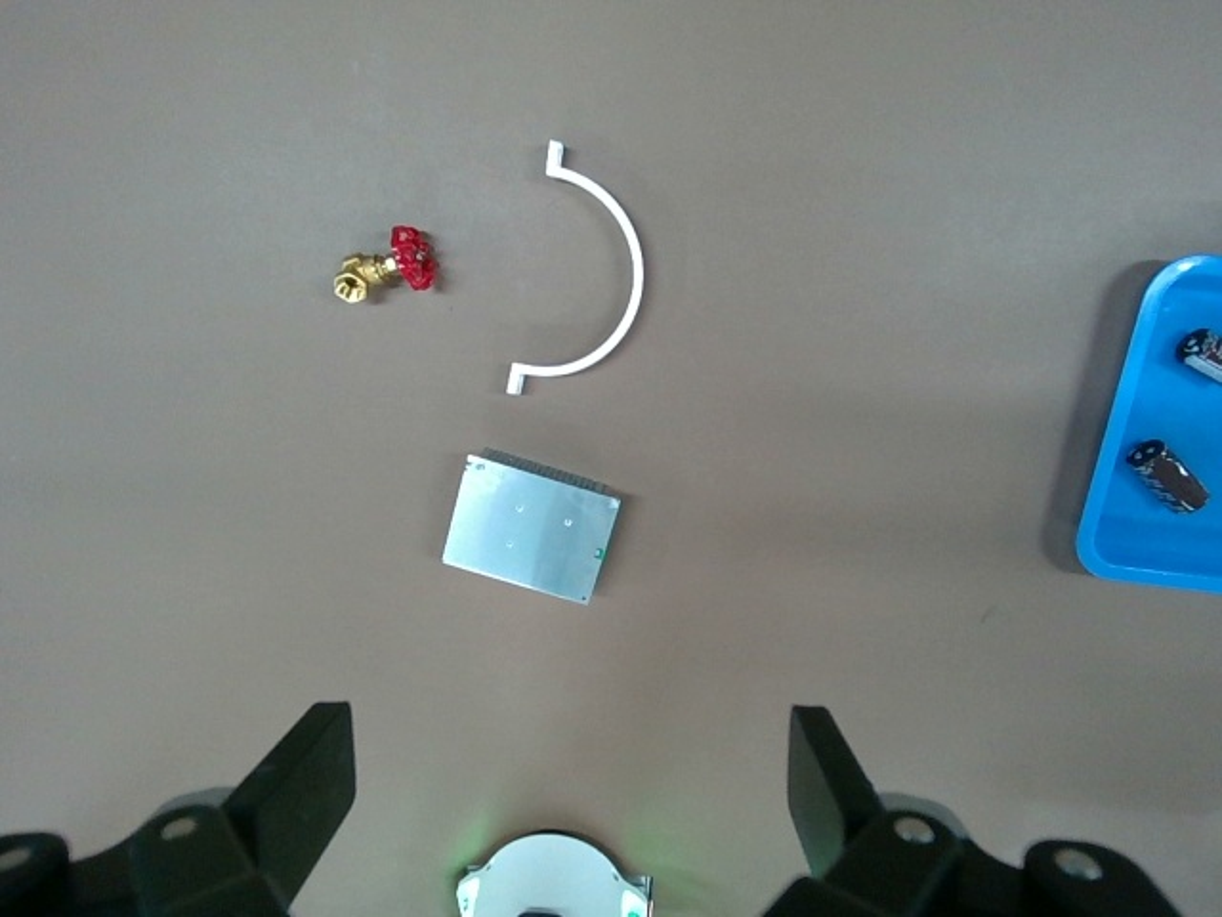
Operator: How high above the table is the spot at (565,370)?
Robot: About 2.1 cm
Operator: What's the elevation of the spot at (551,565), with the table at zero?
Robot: About 3.8 cm
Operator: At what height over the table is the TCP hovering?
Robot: About 47.5 cm
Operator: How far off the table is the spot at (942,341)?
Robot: About 0.0 cm
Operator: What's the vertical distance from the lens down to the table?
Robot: About 61.9 cm
